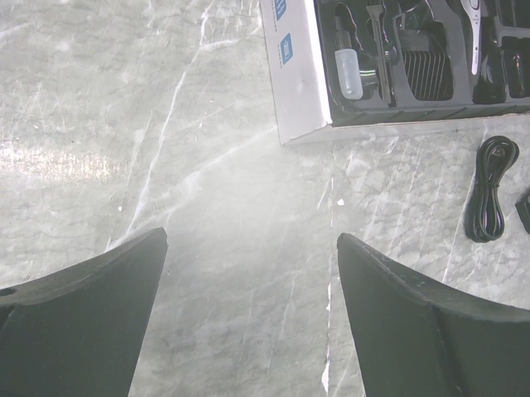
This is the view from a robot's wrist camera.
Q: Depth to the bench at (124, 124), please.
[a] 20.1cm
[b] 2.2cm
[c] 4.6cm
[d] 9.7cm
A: [a] 20.1cm
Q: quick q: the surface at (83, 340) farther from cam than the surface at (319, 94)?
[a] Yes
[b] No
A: [b] No
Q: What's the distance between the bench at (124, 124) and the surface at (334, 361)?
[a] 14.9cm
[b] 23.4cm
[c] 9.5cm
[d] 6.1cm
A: [b] 23.4cm
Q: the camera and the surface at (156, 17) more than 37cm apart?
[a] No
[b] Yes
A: [a] No
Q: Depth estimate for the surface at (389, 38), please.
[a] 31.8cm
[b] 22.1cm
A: [b] 22.1cm
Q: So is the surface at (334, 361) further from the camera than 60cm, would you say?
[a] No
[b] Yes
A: [a] No
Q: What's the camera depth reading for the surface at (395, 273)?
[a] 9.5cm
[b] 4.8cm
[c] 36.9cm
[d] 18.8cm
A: [a] 9.5cm
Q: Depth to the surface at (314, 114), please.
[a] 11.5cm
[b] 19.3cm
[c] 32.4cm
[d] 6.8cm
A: [b] 19.3cm
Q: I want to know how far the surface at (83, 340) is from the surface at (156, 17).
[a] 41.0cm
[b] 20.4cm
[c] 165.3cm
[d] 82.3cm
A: [b] 20.4cm
